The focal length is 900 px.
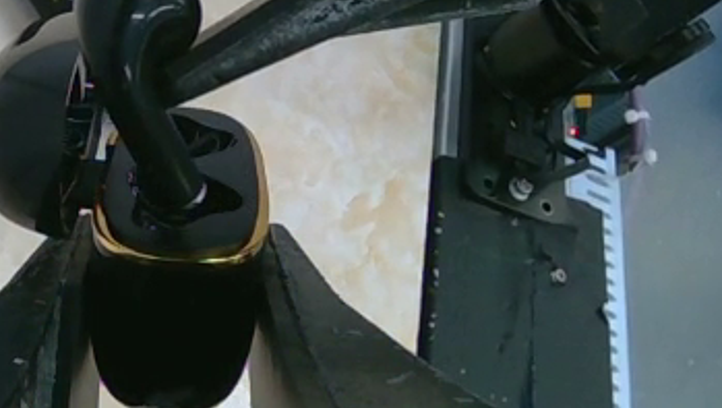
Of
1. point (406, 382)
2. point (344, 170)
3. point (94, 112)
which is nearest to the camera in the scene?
point (406, 382)

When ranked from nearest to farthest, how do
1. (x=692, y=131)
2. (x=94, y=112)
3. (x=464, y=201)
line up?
(x=94, y=112) → (x=464, y=201) → (x=692, y=131)

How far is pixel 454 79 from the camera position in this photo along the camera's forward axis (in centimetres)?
56.8

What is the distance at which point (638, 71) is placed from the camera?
0.505 m

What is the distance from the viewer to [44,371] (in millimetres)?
85

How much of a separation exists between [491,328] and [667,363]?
0.123m

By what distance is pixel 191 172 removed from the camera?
0.366 feet

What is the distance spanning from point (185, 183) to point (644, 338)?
0.496m

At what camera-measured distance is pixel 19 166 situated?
0.346 ft

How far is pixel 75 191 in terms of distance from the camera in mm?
110

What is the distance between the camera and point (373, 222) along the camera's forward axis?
1.632 ft

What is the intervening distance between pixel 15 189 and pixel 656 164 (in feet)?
1.905

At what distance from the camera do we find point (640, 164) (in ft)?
2.055

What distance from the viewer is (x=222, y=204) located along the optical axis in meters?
0.117

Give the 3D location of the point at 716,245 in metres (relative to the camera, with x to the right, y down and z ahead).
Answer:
(0.221, 0.024, 0.634)

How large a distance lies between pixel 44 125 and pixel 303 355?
0.043m

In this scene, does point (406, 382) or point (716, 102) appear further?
point (716, 102)

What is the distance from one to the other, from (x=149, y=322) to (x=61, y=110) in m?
0.029

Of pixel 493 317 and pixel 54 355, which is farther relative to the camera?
pixel 493 317

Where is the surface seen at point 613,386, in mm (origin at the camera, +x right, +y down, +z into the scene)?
(133, 98, 538)

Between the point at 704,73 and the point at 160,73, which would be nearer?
the point at 160,73

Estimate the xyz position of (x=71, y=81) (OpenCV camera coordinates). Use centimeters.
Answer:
(-3.6, -1.5, 10.7)
